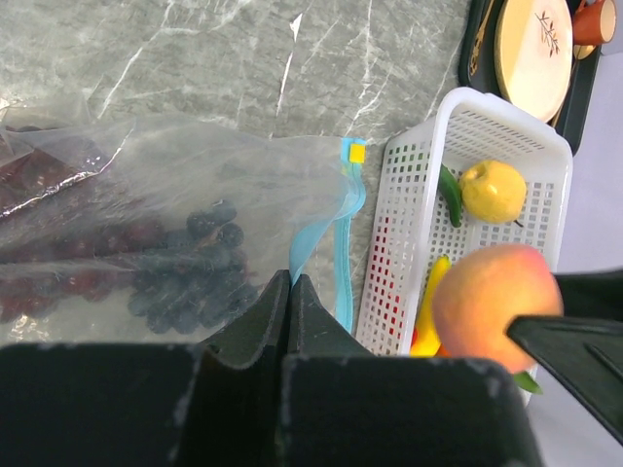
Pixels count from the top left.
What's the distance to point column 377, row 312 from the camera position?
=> 16 inches
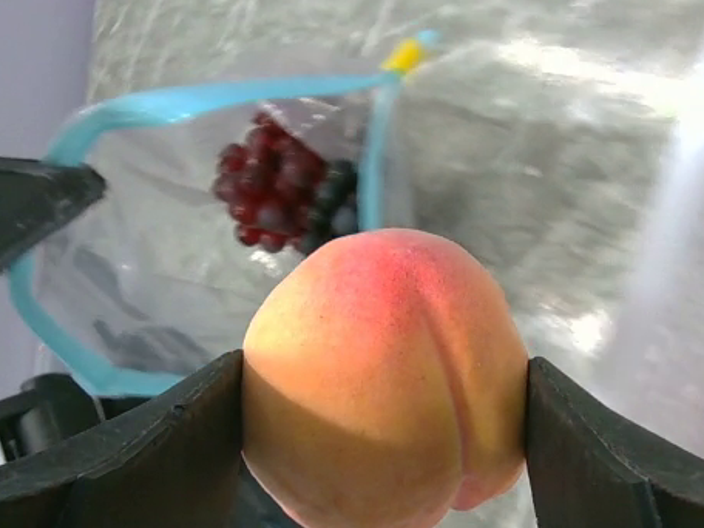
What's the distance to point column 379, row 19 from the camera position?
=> 16 inches
